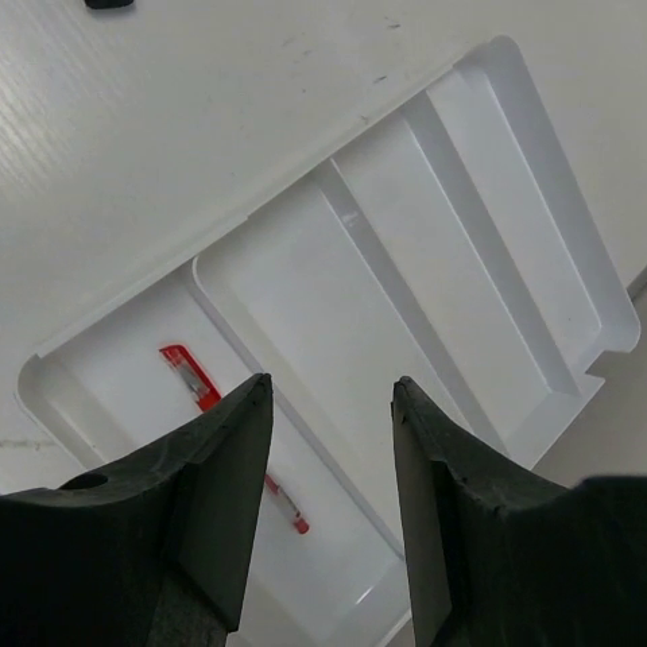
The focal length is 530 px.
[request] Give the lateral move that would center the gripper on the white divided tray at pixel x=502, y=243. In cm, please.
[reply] 11 centimeters to the right
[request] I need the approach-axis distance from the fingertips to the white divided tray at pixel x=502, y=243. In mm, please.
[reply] 194 millimeters
